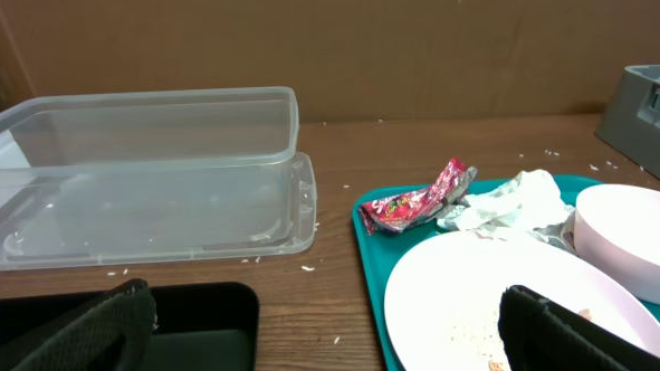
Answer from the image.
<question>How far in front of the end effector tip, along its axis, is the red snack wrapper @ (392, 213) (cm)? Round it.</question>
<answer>24</answer>
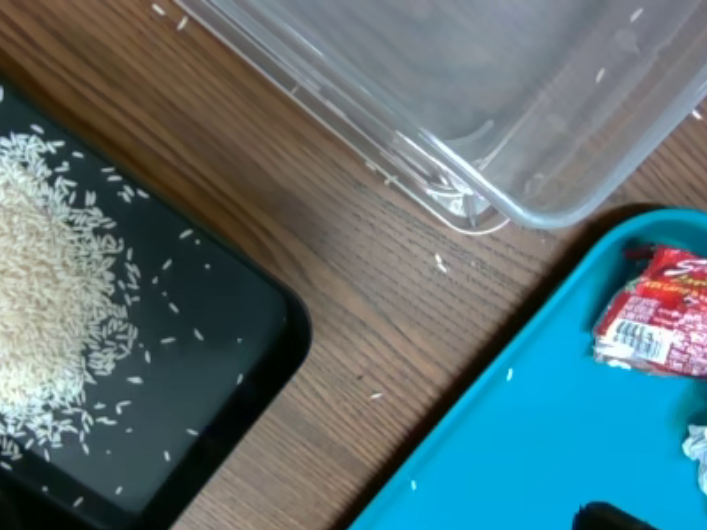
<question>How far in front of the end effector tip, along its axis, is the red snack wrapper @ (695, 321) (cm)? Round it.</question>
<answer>17</answer>
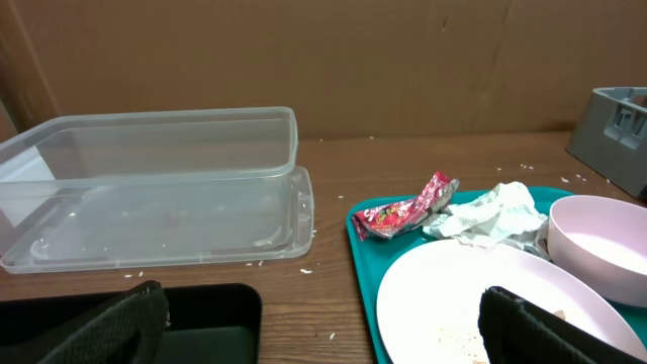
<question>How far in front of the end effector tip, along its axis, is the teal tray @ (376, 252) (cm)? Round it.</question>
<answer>21</answer>
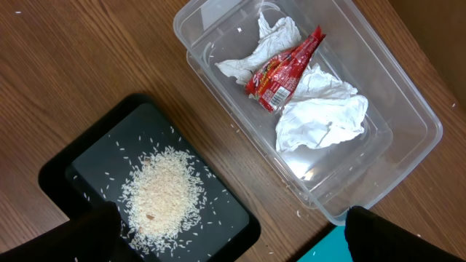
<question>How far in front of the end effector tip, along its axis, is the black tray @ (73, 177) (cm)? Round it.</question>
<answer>21</answer>
